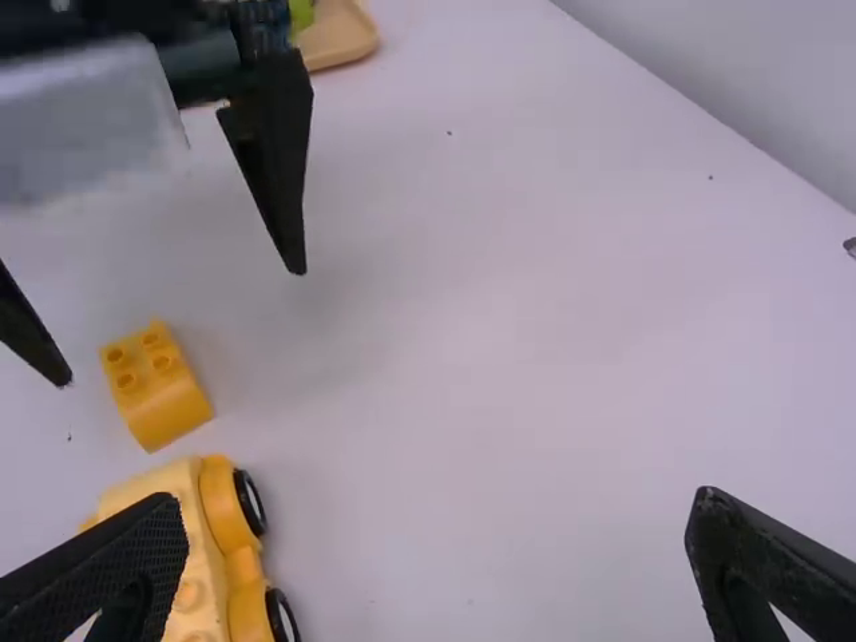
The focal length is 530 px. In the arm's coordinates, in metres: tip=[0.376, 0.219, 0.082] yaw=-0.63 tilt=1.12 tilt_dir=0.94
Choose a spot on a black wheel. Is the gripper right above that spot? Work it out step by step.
Black wheel: at (248, 494)
Where the gripper would land: (437, 626)
Gap right in the image ≈ -0.070 m
Gap up in the image ≈ 0.040 m
Image right, in the arm's axes = (cos(yaw), sin(yaw)) = (cos(-0.63), sin(-0.63)) = (0.808, -0.589)
Image up, in the arm's axes = (-sin(yaw), cos(yaw)) = (0.589, 0.808)
Move = gap right × image right + gap up × image up = -0.070 × (0.808, -0.589) + 0.040 × (0.589, 0.808) = (-0.033, 0.074) m
Goal = tip + move = (0.376, 0.219) + (-0.033, 0.074) = (0.343, 0.293) m
Distance to move = √((-0.033)² + 0.074²) = 0.081 m
Lined up (within 0.02 m)? 0.081 ≥ 0.02, so no
